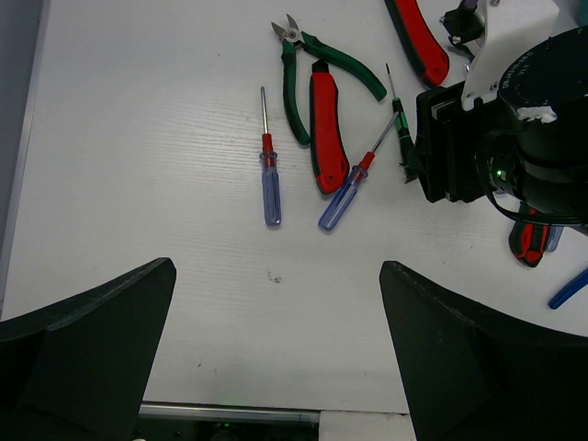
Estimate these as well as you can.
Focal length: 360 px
**Question:** What's the approach-axis offset to the screwdriver located at <345, 193> from the fingertips? Tell me briefly.
**Answer:** Something like 19.9 centimetres.

**Question:** How far is the fingertip position from the green pliers located at <295, 39>? Tell me briefly.
**Answer:** 34.6 centimetres.

**Question:** Left of the end effector or right of it, where's the screwdriver located at <345, 193>? Tell me briefly.
**Answer:** From what I can see, right.

